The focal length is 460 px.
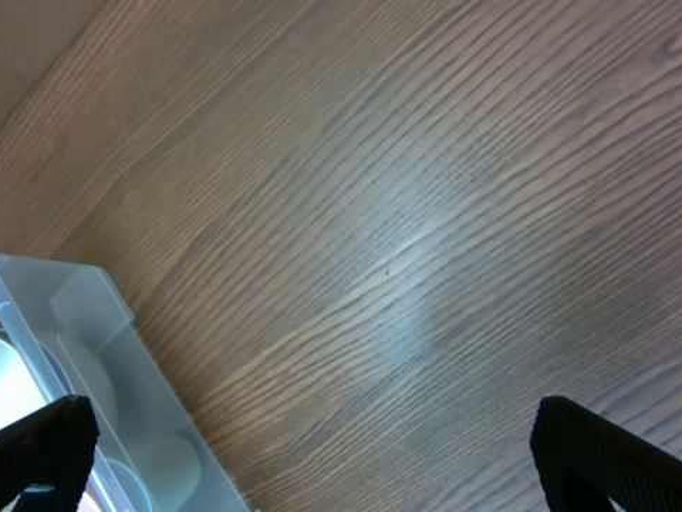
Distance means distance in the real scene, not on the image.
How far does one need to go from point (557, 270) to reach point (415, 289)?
99 millimetres

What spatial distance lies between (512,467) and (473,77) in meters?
0.29

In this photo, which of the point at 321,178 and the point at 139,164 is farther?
the point at 139,164

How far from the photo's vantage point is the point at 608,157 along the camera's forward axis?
1.076 ft

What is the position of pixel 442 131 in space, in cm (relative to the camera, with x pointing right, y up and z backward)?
(7.6, 9.5, -35.7)

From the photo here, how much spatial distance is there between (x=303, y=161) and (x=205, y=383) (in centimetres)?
21.5

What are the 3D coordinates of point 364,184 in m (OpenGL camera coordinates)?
(0.018, 0.058, -0.373)

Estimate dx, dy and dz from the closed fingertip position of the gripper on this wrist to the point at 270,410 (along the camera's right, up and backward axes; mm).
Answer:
(-53, -97, -295)

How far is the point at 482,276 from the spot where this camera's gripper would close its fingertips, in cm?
27.7

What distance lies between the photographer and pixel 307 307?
0.38 m

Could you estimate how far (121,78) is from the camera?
1.439ft

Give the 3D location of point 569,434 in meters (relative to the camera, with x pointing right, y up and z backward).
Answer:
(0.040, -0.032, -0.085)

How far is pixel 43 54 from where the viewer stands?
44.7 centimetres

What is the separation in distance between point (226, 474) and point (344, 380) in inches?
5.54

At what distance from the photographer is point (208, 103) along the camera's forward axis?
16.22 inches

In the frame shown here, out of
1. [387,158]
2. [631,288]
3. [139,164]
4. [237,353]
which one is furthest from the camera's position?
[139,164]

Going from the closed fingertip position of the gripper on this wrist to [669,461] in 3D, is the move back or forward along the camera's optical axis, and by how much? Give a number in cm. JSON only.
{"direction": "back", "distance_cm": 2.5}

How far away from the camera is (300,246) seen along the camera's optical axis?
0.39 metres

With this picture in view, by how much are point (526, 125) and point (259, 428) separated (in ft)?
1.05

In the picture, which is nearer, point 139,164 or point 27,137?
point 139,164

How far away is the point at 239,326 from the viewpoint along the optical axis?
0.40m

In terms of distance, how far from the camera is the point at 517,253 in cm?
34.2

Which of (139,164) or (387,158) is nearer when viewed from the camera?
(387,158)

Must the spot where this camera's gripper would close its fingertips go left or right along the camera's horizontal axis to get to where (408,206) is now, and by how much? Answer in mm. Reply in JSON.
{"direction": "right", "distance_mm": 59}

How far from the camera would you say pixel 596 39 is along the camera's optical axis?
33.1cm

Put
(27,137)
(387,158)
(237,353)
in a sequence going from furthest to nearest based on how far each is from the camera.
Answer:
1. (27,137)
2. (237,353)
3. (387,158)

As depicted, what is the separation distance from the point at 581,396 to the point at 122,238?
0.41 meters
